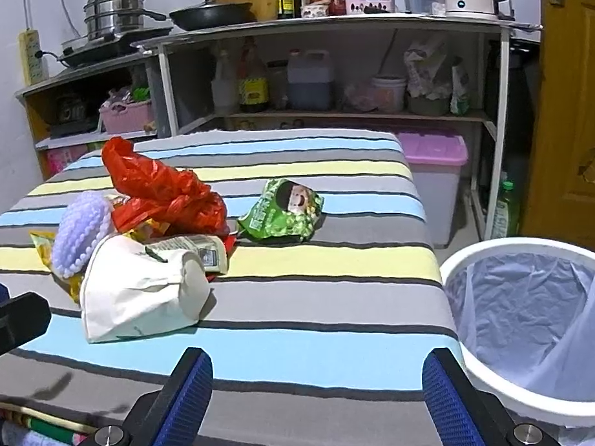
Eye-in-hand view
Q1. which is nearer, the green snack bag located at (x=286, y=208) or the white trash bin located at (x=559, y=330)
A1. Comparing how far the green snack bag located at (x=286, y=208) and the white trash bin located at (x=559, y=330) are from the camera, the nearer is the green snack bag.

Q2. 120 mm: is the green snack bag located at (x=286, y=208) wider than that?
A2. no

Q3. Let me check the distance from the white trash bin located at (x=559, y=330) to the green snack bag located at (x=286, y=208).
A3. The real-world distance between the white trash bin located at (x=559, y=330) and the green snack bag located at (x=286, y=208) is approximately 354 mm.

